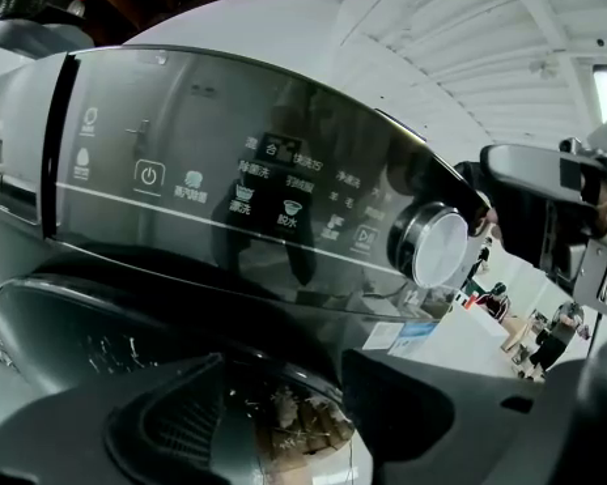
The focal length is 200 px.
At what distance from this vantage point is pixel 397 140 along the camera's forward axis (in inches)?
4.55

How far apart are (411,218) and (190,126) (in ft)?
0.484

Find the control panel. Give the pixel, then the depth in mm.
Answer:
(260,190), 105 mm

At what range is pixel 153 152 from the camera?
0.276 ft

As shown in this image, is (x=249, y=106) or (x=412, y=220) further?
(x=412, y=220)

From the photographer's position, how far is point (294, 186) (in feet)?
0.357

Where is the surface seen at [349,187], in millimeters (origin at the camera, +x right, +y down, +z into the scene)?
(28, -33, 117)

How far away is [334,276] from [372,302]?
0.153 ft

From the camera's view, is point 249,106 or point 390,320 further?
point 390,320

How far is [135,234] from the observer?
0.094 meters

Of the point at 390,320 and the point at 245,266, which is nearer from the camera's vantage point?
the point at 245,266

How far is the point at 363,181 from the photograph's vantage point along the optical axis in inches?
4.63

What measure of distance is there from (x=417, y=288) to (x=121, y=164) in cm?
23.6

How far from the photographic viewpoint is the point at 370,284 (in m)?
0.145

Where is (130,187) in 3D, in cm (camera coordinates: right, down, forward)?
(-9.7, -3.3, 8.6)

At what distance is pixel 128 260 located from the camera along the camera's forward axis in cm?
9.7

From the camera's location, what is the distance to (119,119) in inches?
2.86

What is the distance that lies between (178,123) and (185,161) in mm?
21
